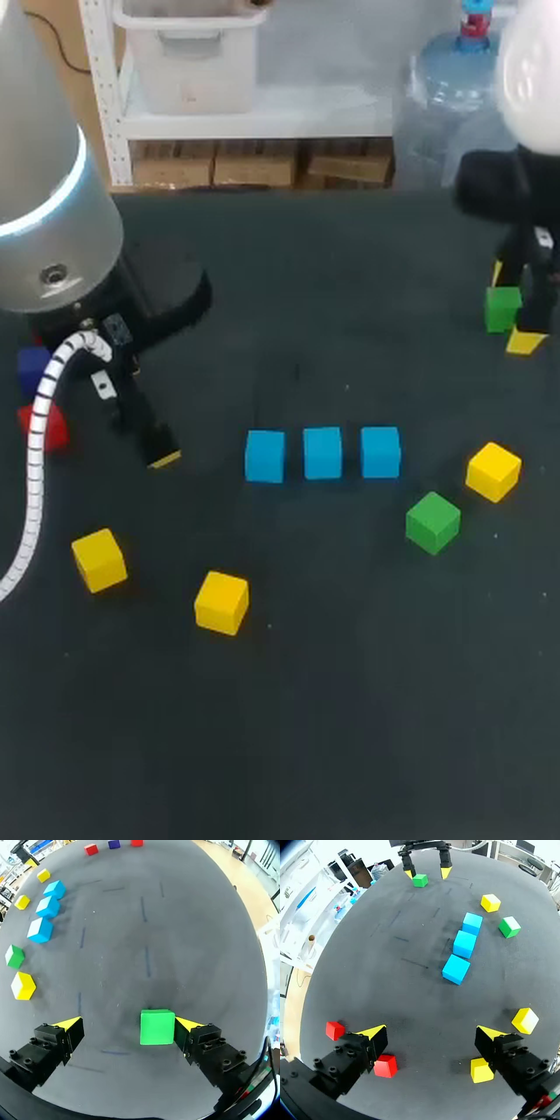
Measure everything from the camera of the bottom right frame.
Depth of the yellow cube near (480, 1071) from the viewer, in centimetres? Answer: About 12 cm.
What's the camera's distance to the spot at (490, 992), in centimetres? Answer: It's 17 cm away.
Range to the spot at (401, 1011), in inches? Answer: 8 in or so.
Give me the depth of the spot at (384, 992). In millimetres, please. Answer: I'd say 207 mm.
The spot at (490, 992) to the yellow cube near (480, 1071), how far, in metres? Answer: About 0.12 m.
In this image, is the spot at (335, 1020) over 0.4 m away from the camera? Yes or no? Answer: No.
